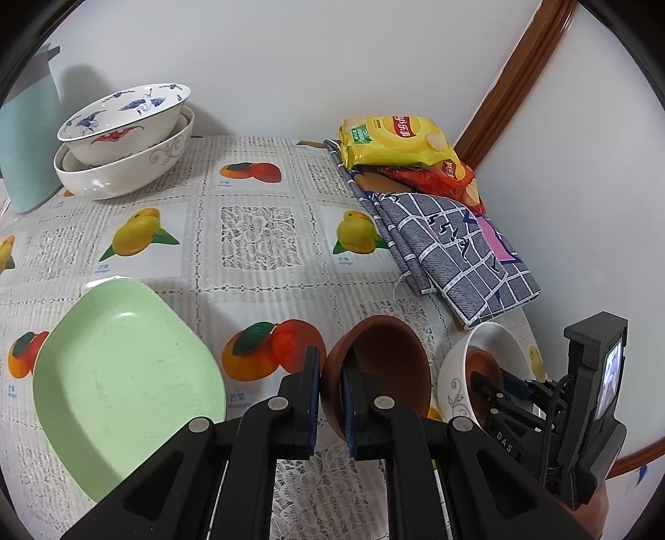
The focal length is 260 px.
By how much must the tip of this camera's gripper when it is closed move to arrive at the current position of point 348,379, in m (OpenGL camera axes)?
(0.008, 0.000, 0.037)

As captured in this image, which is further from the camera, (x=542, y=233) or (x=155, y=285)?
(x=542, y=233)

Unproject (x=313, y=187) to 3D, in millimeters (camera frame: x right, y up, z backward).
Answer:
(-20, 136, -326)

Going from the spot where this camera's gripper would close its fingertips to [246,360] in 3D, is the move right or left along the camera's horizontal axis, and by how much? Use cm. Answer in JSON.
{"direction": "left", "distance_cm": 6.2}

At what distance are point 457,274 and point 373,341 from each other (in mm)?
160

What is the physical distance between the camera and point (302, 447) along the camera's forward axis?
6.5 centimetres

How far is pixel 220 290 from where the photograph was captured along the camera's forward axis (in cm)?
20.5

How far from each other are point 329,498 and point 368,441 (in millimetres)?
135

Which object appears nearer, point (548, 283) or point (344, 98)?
point (344, 98)

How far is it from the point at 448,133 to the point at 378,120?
0.268 meters

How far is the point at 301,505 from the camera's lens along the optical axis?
13.5cm

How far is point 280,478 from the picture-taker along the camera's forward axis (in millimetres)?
143

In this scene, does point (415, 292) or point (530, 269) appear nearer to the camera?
point (415, 292)

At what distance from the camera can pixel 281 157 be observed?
0.347 metres

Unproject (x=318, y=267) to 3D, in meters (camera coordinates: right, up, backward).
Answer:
(-0.009, 0.021, -0.255)

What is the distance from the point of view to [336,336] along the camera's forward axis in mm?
220

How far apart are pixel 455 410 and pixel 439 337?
0.326 feet

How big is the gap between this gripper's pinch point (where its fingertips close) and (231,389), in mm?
89

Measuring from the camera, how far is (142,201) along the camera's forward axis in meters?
0.223

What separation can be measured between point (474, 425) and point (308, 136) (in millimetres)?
481

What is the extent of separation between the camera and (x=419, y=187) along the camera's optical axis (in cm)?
38.9

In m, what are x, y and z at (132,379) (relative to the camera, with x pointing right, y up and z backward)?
(-0.138, -0.064, -0.133)

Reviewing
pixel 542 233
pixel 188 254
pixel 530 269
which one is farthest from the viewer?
pixel 530 269

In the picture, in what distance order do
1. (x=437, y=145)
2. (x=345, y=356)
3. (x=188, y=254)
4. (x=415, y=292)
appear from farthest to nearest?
(x=437, y=145) → (x=415, y=292) → (x=188, y=254) → (x=345, y=356)

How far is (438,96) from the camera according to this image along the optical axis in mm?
386

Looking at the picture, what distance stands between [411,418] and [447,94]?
1.953 ft

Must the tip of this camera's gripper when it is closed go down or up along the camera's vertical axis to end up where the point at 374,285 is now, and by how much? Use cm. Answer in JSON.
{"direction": "up", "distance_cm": 3.8}
